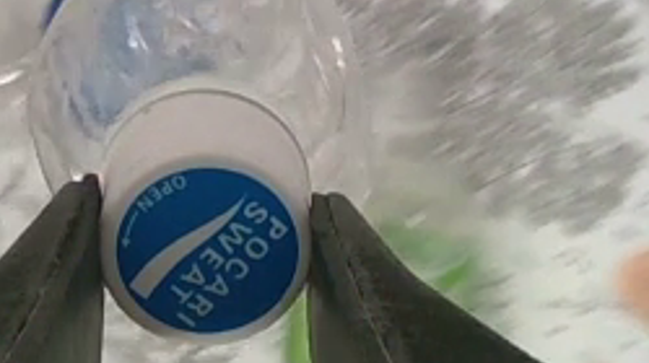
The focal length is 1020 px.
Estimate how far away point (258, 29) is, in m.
0.175
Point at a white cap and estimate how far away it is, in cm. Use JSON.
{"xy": [203, 169], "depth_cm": 13.3}
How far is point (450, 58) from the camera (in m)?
0.369
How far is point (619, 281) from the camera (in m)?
0.348
